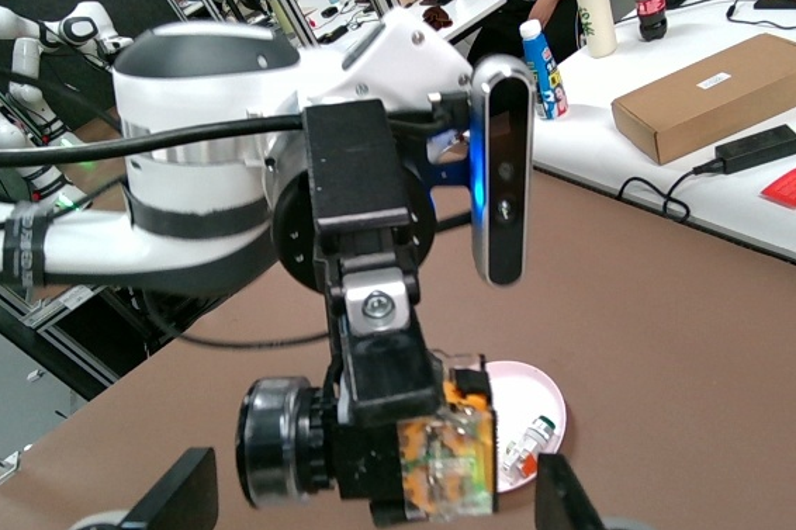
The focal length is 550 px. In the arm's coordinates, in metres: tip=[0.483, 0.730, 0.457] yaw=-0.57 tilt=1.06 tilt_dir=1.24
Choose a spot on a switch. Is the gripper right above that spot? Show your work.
Switch: at (449, 468)
Going straight down, the gripper lands at: (437, 528)
Offset right in the picture: about 0.011 m
Offset up in the picture: about 0.013 m
Picture right, in the arm's axes = (cos(yaw), sin(yaw)) = (cos(-0.57), sin(-0.57)) = (0.842, -0.540)
Picture up, in the arm's axes = (-sin(yaw), cos(yaw)) = (0.540, 0.842)
Move = offset right * picture right + offset up * picture up = 0.011 * (0.842, -0.540) + 0.013 * (0.540, 0.842) = (0.016, 0.005) m
Target = tip + move = (0.483, 0.730) + (0.016, 0.005) = (0.499, 0.735) m
Length of the move = sqrt(0.016^2 + 0.005^2) = 0.017 m
Lined up (within 0.02 m)? 0.017 < 0.02, so yes
